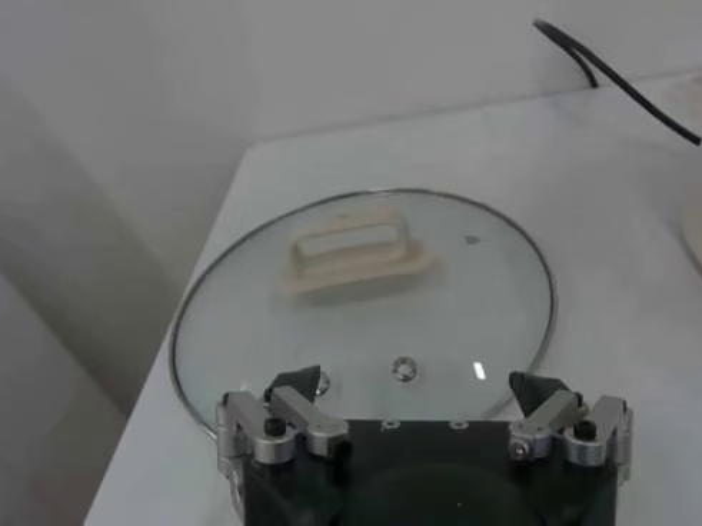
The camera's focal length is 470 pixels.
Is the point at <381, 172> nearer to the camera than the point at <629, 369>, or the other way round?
point at <629, 369>
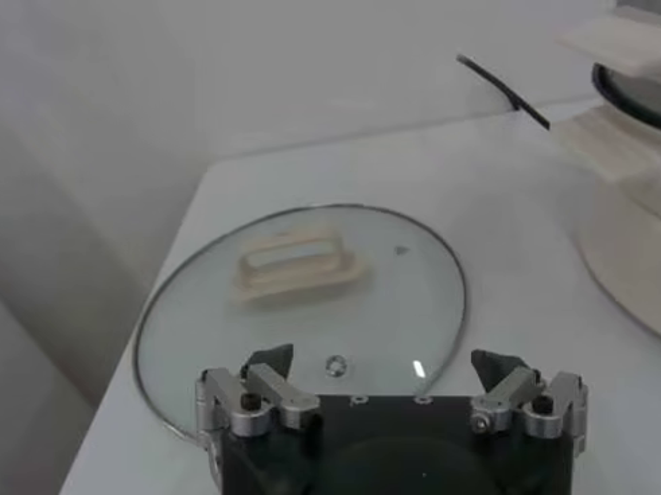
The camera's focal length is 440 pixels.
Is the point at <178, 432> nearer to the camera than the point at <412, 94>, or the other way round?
point at <178, 432>
